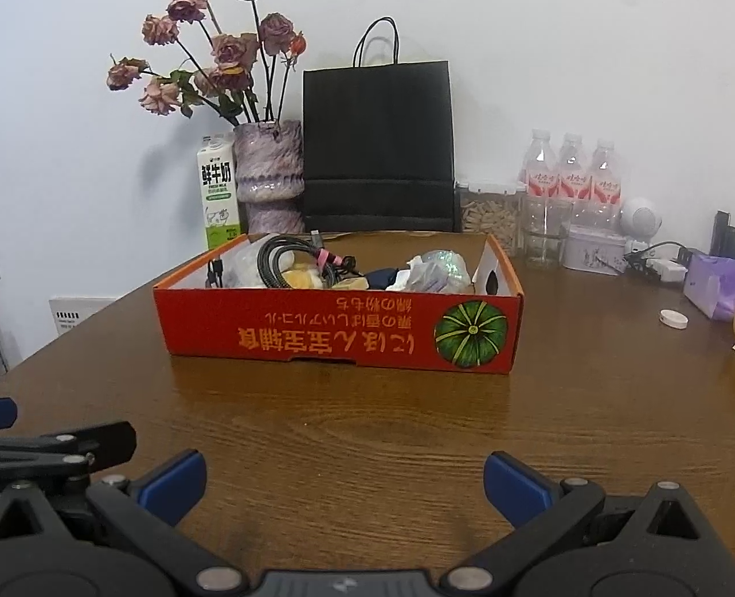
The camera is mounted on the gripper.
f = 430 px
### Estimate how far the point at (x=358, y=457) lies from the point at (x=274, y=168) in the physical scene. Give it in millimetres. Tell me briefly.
About 597 mm, straight-line.

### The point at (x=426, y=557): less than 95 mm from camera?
no

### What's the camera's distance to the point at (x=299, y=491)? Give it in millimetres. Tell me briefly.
Roughly 231 mm.

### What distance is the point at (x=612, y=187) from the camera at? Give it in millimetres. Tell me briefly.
I'd say 663 mm.

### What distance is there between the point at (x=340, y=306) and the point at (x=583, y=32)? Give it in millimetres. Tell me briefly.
Just about 723 mm.

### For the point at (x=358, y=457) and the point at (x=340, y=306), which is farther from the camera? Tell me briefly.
The farther one is the point at (x=340, y=306).

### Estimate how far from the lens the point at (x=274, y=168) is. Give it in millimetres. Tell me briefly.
About 728 mm from the camera.

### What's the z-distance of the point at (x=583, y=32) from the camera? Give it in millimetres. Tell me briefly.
Estimated at 612 mm.

